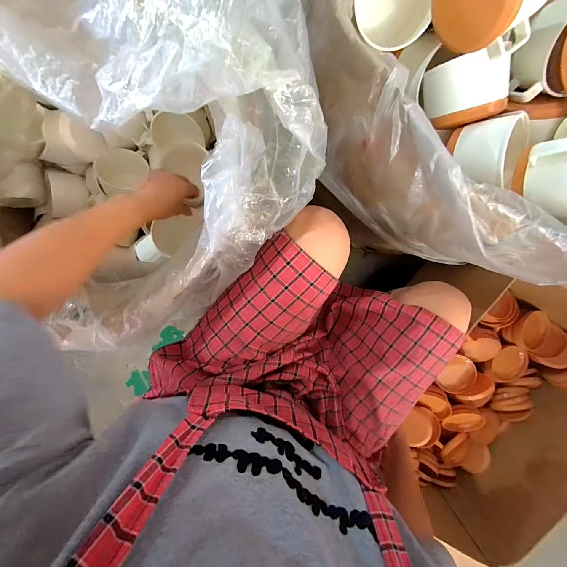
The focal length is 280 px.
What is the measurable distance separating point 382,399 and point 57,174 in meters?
0.806

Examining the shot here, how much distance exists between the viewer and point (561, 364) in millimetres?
734

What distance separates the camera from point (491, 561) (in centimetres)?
67.2

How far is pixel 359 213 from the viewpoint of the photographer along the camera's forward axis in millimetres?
528

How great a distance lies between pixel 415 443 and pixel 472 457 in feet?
0.769

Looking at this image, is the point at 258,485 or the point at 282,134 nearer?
the point at 258,485

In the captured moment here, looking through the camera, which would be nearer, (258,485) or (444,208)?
(258,485)

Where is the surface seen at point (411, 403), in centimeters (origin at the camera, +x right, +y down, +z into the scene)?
(19.5, 18.3, 42.3)

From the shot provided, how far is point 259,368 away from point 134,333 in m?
0.178

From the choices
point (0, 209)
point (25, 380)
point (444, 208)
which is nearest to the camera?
point (25, 380)

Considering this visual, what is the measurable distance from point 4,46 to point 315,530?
0.564m

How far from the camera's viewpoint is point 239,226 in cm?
32.8

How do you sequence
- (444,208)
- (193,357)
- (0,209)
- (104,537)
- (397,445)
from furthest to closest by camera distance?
(0,209) → (397,445) → (193,357) → (444,208) → (104,537)

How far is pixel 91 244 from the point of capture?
0.338 meters

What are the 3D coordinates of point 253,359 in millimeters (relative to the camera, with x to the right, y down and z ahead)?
(-46, 116, 423)

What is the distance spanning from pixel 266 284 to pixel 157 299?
143mm

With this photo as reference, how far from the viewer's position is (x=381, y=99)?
1.008 feet

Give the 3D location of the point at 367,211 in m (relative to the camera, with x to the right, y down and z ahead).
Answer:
(0.149, -0.128, 0.491)

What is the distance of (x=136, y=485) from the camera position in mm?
186

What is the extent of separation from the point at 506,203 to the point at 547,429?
771mm

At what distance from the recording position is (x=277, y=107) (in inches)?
10.53

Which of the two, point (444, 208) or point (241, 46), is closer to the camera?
point (241, 46)

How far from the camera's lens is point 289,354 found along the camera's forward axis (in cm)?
43.1
